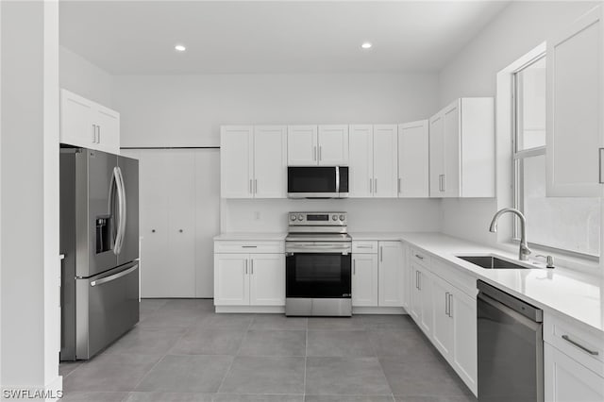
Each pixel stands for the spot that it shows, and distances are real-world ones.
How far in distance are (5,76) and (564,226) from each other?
3566mm

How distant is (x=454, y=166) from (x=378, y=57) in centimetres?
166

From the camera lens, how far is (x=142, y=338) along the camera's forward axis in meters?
3.56

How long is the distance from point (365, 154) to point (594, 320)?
10.7 ft

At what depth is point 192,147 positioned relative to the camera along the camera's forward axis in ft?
16.1

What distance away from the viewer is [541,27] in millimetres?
2668

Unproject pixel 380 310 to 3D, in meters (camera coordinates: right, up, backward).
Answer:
(0.92, -1.29, -4.30)

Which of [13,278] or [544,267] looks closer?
[13,278]

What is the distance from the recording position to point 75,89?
13.8 ft

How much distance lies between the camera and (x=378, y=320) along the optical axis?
13.4 feet

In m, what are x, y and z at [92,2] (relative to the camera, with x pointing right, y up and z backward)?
(-1.74, 1.65, -3.06)

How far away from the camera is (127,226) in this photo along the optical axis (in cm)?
362

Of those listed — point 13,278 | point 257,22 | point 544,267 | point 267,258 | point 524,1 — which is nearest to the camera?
point 13,278

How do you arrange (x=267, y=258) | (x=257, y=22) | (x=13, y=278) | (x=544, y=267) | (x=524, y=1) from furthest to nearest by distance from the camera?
(x=267, y=258) > (x=257, y=22) > (x=524, y=1) > (x=544, y=267) > (x=13, y=278)

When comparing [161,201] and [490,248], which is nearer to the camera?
[490,248]

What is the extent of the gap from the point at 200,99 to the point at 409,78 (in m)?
2.77

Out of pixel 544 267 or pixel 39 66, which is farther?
pixel 544 267

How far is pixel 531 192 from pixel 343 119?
8.07ft

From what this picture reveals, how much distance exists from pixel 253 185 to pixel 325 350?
2107 mm

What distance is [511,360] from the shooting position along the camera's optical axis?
6.10ft

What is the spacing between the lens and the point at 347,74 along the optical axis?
482cm

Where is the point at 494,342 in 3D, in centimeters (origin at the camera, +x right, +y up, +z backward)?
(106, -78, -202)

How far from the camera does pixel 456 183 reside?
3432 millimetres
